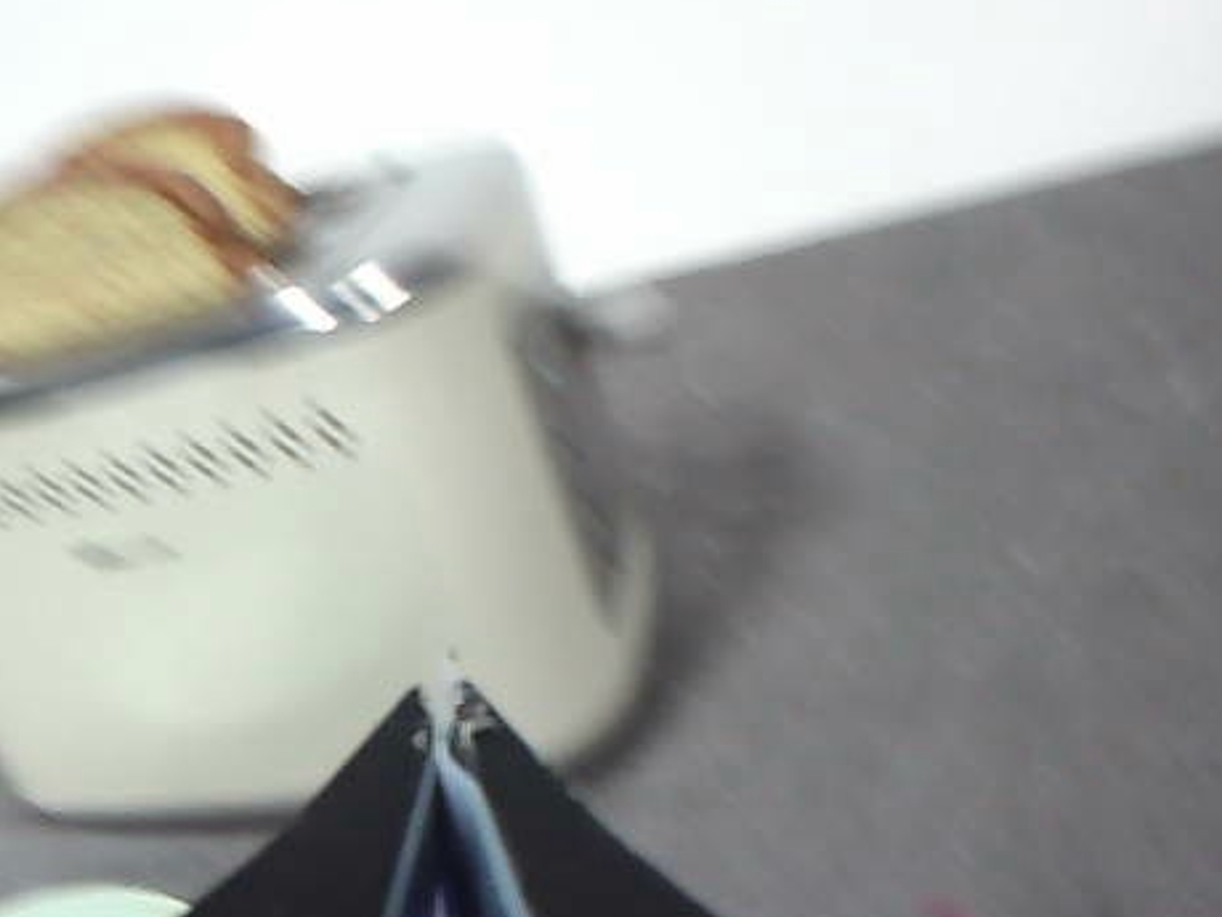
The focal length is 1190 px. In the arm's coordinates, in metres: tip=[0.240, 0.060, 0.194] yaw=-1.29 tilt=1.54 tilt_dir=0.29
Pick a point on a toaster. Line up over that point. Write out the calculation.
Toaster: at (237, 583)
Where the gripper would land: below the image
Gap right in the image: about -0.083 m
Gap up in the image: about 0.206 m
Image right, in the arm's axes = (cos(yaw), sin(yaw)) = (cos(-1.29), sin(-1.29)) = (0.277, -0.961)
Image up, in the arm's axes = (-sin(yaw), cos(yaw)) = (0.961, 0.277)
Move = gap right * image right + gap up * image up = -0.083 * (0.277, -0.961) + 0.206 * (0.961, 0.277) = (0.175, 0.137) m
New position = tip + move = (0.240, 0.060) + (0.175, 0.137) = (0.415, 0.197) m
Distance to move = sqrt(0.175^2 + 0.137^2) = 0.222 m
Lined up before moving (within 0.02 m)? 0.222 >= 0.02, so no
